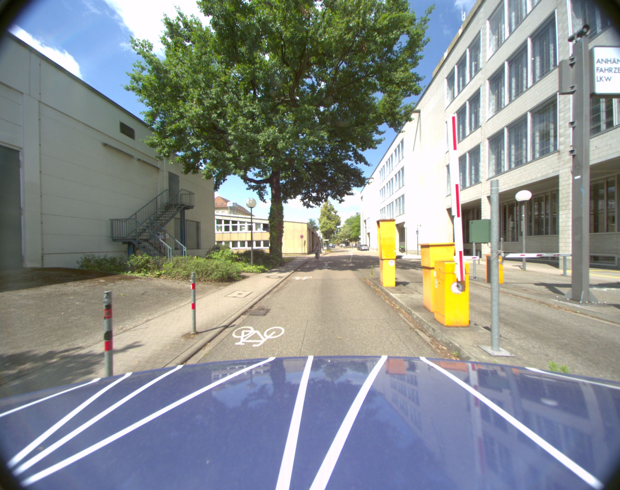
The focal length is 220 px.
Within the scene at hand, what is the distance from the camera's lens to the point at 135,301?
5.66 metres

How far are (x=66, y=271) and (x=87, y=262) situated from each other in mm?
1331

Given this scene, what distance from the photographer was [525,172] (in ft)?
41.6

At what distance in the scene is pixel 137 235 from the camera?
10.3 meters

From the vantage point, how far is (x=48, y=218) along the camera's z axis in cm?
838

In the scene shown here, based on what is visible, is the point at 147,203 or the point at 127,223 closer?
the point at 127,223

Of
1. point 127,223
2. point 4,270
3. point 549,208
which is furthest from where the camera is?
point 549,208

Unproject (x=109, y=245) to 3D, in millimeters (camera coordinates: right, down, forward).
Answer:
(-9945, -98, 10753)

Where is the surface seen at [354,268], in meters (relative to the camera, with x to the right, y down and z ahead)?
(2.58, 1.24, 12.89)

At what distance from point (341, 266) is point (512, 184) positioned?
11820 mm

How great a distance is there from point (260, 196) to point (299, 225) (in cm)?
1433

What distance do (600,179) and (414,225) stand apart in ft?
57.3

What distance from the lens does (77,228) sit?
9368 mm

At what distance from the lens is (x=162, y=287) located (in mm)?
7119

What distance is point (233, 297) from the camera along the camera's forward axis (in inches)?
262

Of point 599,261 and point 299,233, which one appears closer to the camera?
point 599,261

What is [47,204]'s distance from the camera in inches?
329

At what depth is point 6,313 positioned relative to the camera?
4.30 meters

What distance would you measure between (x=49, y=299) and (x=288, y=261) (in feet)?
48.8

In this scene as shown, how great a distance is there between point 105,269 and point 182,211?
28.2 ft

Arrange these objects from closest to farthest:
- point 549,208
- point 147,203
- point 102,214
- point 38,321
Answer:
point 38,321
point 102,214
point 147,203
point 549,208

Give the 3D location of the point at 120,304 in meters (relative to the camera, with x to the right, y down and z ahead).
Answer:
(-4.69, 1.40, 5.34)

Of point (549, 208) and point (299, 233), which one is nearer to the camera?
point (549, 208)
